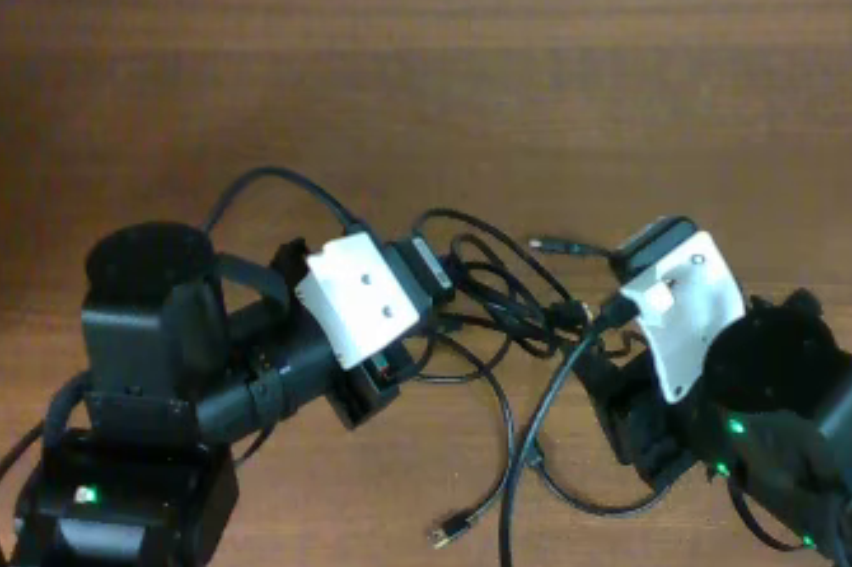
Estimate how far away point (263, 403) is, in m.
0.594
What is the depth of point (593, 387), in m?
0.586
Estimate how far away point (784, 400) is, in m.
0.458
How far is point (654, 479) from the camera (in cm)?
59.9
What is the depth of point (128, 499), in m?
0.511
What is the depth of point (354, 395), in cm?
63.4
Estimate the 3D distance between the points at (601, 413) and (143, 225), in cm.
24.2
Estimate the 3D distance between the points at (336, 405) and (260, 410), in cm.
6.9
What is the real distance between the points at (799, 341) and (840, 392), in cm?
3.2
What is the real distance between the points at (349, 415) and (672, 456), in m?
0.183
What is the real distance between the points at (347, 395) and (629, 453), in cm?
15.9
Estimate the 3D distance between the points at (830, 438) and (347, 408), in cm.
30.1
